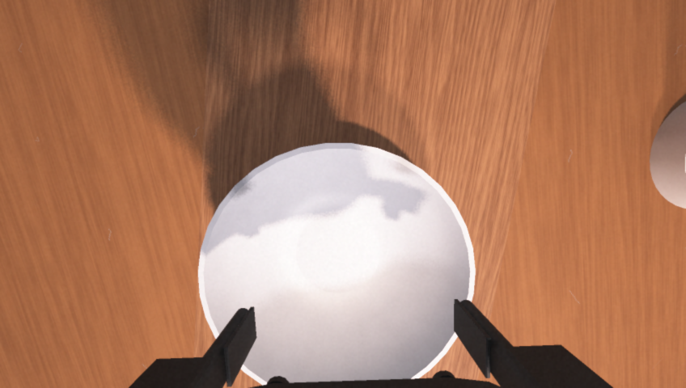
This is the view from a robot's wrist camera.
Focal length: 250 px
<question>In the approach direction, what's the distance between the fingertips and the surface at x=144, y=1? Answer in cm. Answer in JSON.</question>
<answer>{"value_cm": 8.4}</answer>
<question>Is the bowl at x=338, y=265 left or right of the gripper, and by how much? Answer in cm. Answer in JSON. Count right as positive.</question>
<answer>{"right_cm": -0.9}</answer>
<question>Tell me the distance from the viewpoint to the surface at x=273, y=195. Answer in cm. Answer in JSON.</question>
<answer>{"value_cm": 16.3}</answer>
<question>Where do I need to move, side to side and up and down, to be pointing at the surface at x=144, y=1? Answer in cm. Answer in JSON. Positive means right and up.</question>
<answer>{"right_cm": -14.0, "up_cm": 17.5}</answer>
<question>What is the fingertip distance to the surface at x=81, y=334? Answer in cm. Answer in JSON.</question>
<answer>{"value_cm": 24.4}</answer>
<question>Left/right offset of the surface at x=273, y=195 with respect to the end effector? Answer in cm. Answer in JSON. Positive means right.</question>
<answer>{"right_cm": -5.1}</answer>
